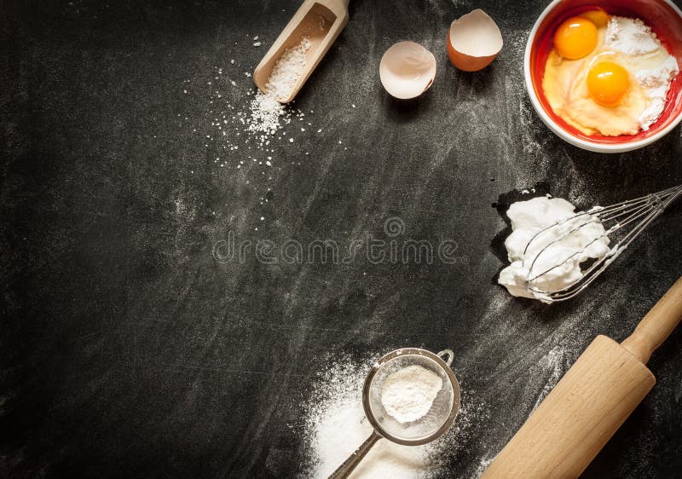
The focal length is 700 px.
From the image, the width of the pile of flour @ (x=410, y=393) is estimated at 2 inches.
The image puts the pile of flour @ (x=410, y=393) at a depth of 21 inches.
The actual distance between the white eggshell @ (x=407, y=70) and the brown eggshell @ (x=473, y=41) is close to 2 inches.
